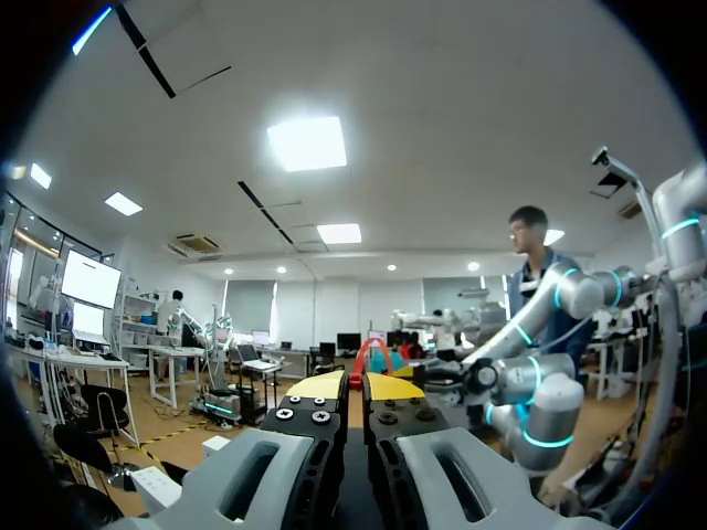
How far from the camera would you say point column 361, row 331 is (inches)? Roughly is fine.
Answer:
About 192 inches
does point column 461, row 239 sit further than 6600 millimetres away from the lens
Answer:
No
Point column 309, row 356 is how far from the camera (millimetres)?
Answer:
About 4648 millimetres
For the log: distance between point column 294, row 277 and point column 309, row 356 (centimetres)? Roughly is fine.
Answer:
About 179 centimetres
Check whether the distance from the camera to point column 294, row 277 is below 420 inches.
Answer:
Yes
